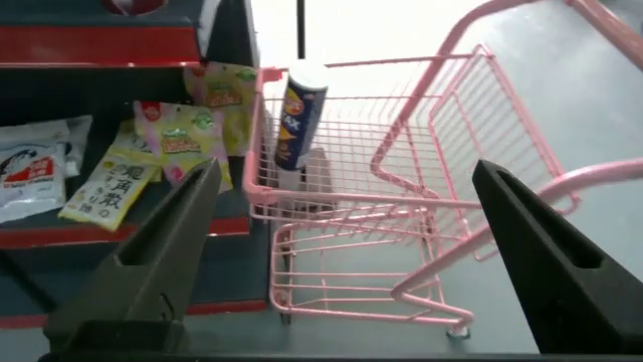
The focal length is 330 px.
In camera coordinates, the surface at 449,285 has a depth of one hundred twenty-two centimetres.
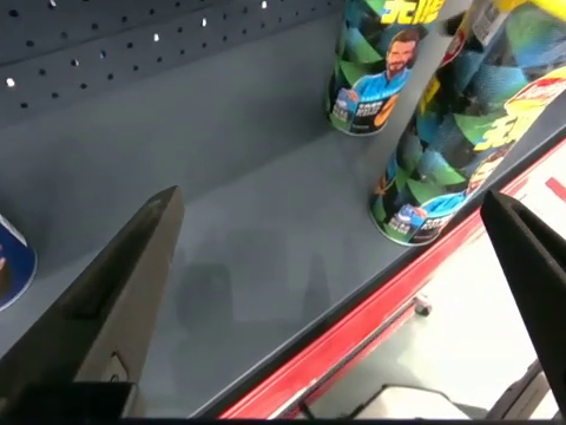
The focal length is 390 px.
In camera coordinates, the back can at 383,59 has a depth of thirty centimetres.
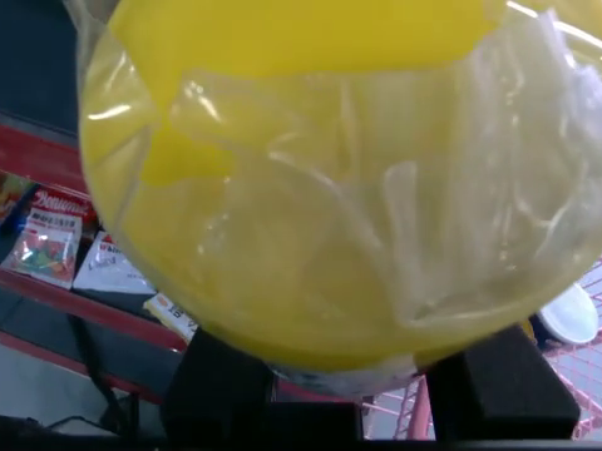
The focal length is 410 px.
In camera coordinates, the surface at 62,328 has a depth of one hundred four centimetres.
